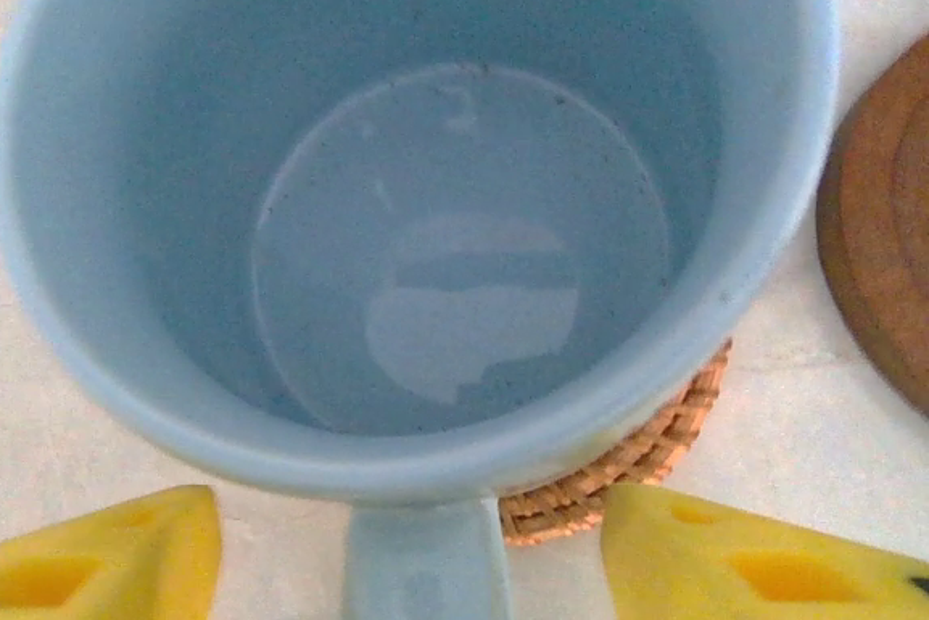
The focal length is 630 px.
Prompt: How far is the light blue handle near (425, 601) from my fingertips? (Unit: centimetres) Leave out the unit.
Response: 1.5

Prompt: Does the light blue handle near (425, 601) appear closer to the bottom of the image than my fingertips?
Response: yes

